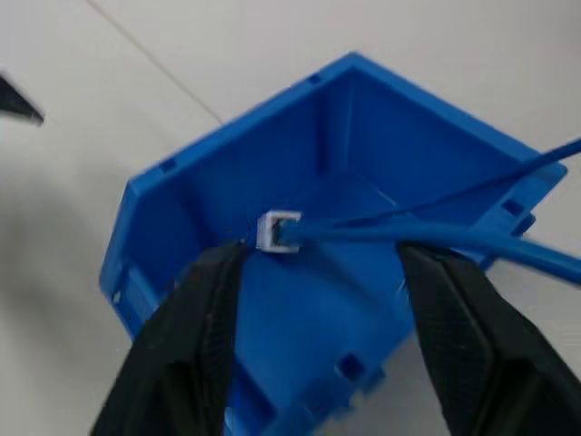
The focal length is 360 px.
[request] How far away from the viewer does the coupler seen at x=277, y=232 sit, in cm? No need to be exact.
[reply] 20 centimeters.
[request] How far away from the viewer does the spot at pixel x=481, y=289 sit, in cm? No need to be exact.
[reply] 7 centimeters.
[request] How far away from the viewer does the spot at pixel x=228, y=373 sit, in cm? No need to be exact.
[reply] 8 centimeters.
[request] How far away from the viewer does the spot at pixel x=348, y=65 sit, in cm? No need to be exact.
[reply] 20 centimeters.
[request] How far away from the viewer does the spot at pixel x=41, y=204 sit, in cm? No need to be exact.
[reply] 26 centimeters.
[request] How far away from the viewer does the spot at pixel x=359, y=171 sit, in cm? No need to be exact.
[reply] 25 centimeters.
